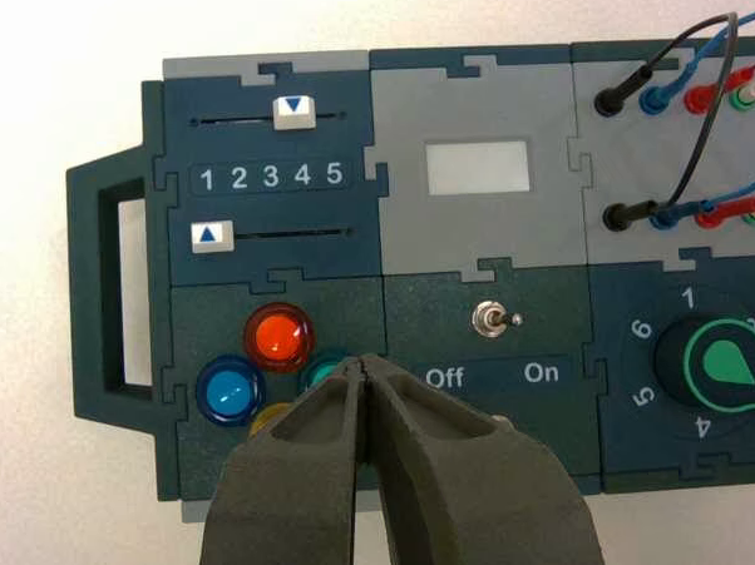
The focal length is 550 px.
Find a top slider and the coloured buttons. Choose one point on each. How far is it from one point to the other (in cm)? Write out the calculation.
Top slider: at (292, 112), depth ≈ 24.6 cm
Coloured buttons: at (280, 336), depth ≈ 24.4 cm
Difference in the image plane ≈ 10.2 cm
Depth difference = 24.6 - 24.4 = 0.2 cm
Total distance = √(difference in the image plane² + depth difference²) = √(10.2² + 0.2²) = 10.2 cm
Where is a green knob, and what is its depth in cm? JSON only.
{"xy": [730, 367], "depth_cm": 23.7}
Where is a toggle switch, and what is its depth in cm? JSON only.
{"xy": [488, 320], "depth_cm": 25.6}
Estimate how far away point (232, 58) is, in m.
0.258
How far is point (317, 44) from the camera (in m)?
0.347
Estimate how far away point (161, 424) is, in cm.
25.0
